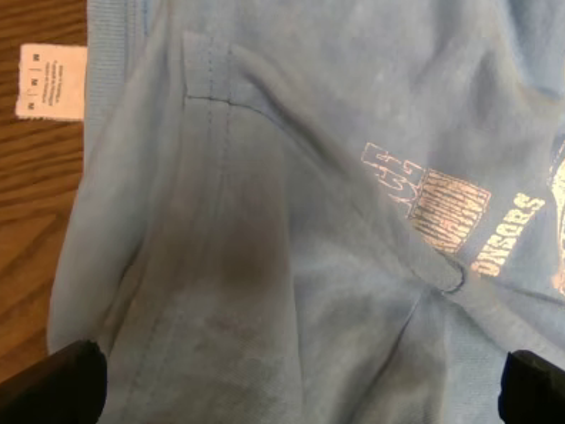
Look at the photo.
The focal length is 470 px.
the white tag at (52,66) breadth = 2.2 cm
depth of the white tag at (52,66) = 16.3 cm
